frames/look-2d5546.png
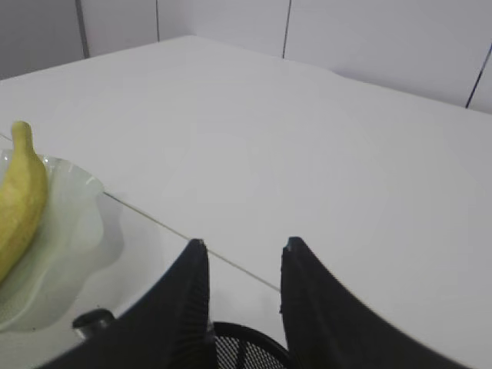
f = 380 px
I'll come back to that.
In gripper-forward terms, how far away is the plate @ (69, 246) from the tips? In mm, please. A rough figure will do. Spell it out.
one hundred seventy-one millimetres

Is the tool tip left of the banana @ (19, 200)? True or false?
false

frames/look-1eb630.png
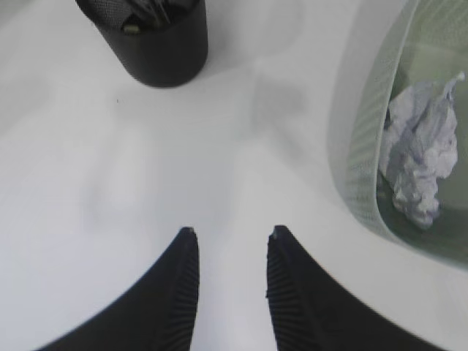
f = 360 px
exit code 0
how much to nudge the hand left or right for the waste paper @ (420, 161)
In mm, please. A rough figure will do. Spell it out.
one hundred forty-two millimetres to the right

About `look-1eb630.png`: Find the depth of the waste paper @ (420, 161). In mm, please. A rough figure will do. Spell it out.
two hundred sixty-eight millimetres

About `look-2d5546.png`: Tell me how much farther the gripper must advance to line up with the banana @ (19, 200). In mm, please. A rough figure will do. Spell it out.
two hundred two millimetres

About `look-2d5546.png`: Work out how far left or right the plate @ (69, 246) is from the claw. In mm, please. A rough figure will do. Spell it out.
one hundred forty-five millimetres to the left

